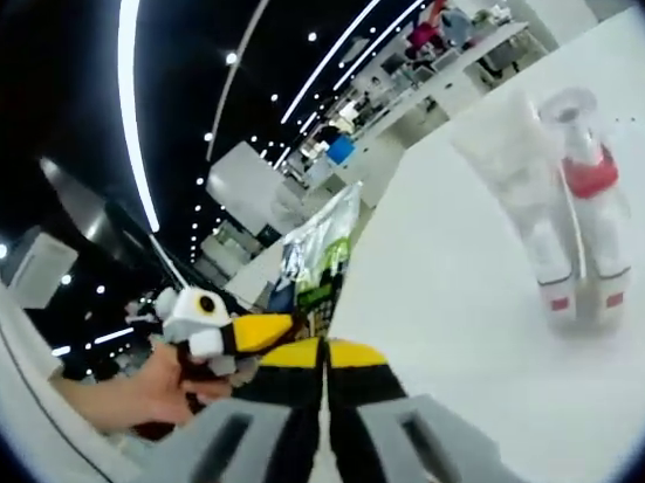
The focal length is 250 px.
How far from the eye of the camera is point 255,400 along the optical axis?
6.6 cm

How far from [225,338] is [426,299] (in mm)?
254

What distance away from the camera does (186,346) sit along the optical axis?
0.196m

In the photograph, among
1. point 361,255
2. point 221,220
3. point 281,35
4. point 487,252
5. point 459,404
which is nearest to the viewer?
point 459,404

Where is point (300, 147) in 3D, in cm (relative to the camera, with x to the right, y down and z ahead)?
(-49.2, -205.1, 509.7)

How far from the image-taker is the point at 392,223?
1.884 ft

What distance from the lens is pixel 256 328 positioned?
0.184 m

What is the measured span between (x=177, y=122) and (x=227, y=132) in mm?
1553

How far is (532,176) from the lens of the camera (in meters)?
0.097

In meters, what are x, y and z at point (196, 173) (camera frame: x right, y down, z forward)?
(-2.503, -1.318, 4.257)

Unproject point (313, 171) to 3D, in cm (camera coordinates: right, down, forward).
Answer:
(-13.9, -103.2, 350.8)

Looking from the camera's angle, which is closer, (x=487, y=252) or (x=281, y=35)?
(x=487, y=252)

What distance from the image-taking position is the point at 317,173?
348.9cm

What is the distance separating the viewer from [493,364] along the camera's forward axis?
16.3 centimetres

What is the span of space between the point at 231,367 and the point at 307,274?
121 mm

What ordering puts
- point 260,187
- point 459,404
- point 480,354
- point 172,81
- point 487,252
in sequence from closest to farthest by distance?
point 459,404 < point 480,354 < point 487,252 < point 172,81 < point 260,187

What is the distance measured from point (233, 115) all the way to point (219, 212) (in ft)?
7.539

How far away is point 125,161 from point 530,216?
3408 millimetres

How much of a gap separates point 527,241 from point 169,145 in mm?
3937

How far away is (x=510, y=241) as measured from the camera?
0.779ft

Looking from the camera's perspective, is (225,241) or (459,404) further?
(225,241)

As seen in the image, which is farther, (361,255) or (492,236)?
(361,255)

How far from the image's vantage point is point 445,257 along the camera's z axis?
1.092ft
